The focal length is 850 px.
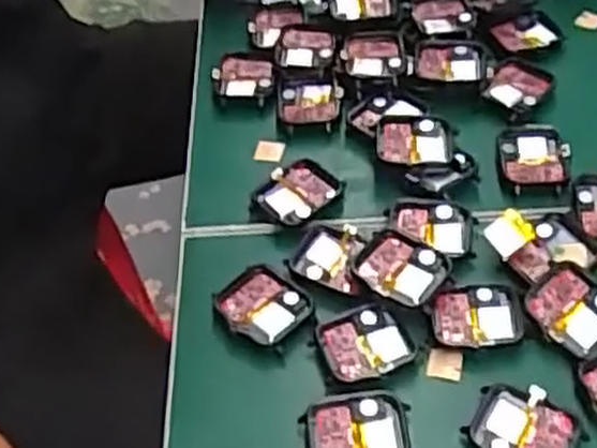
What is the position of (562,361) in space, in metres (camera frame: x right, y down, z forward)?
(0.121, 0.063, 0.385)

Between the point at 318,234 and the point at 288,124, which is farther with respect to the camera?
the point at 288,124

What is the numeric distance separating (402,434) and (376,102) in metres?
0.209

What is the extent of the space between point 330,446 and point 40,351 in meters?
0.334

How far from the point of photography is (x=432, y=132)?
1.549 ft

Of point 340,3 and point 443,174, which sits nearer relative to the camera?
point 443,174

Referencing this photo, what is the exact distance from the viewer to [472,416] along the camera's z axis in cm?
37.4

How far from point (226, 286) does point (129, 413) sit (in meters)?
0.237

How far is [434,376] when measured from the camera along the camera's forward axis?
0.395 meters

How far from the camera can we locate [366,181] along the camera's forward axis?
1.548 feet

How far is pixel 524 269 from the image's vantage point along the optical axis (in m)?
0.425

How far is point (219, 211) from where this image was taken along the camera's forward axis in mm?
462

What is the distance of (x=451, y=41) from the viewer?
0.519m

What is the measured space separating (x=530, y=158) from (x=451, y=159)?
0.047 meters

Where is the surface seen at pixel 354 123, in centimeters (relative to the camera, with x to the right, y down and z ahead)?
(3.3, -5.9, 49.9)

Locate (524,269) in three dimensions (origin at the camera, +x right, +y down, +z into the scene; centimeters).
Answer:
(11.4, 2.3, 42.5)

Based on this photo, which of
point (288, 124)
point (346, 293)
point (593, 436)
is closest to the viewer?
point (593, 436)

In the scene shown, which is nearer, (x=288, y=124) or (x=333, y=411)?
(x=333, y=411)

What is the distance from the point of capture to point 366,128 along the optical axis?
19.48 inches

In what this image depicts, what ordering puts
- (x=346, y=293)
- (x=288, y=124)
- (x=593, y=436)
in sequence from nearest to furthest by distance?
(x=593, y=436)
(x=346, y=293)
(x=288, y=124)

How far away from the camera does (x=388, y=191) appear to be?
46.1 cm

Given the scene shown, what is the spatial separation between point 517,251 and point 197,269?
0.162 m

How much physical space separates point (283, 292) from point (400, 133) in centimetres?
11.8
